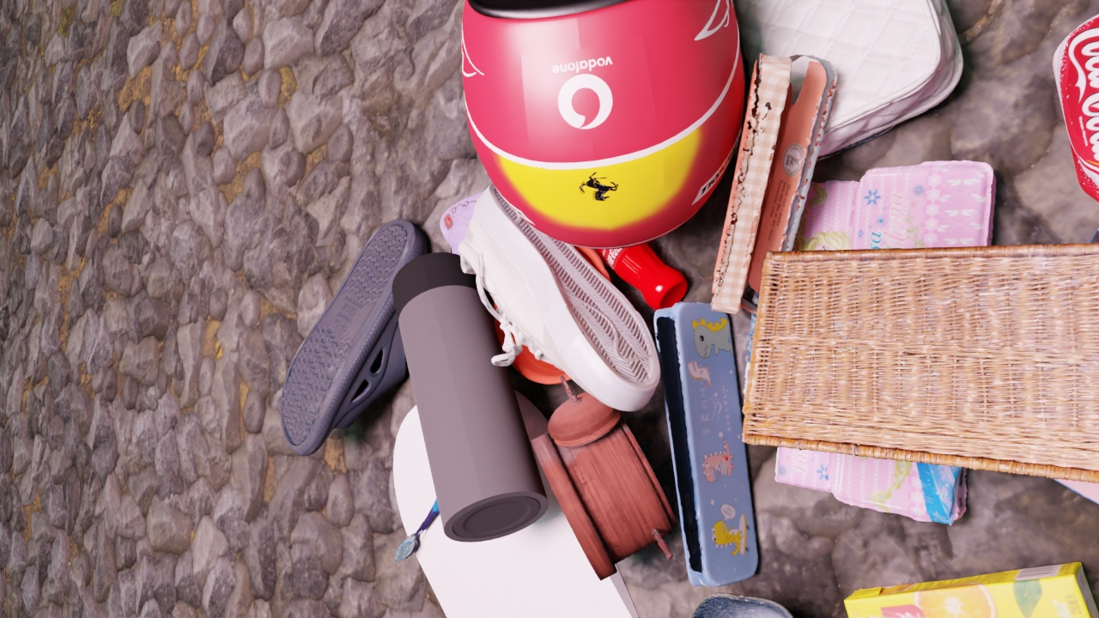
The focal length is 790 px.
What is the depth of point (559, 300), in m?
0.58
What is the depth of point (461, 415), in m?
0.63
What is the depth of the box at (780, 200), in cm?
54.4
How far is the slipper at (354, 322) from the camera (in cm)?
84.7
